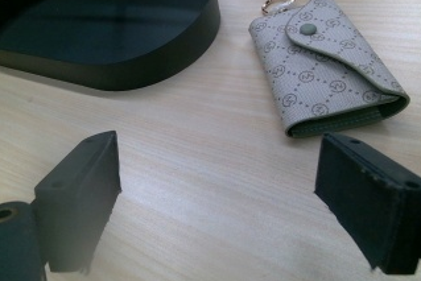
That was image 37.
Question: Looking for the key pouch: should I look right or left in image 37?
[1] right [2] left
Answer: 1

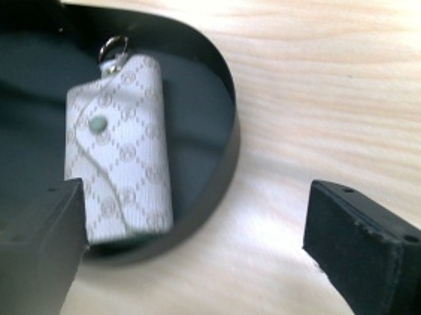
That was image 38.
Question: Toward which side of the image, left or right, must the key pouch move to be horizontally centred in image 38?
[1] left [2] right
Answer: 2

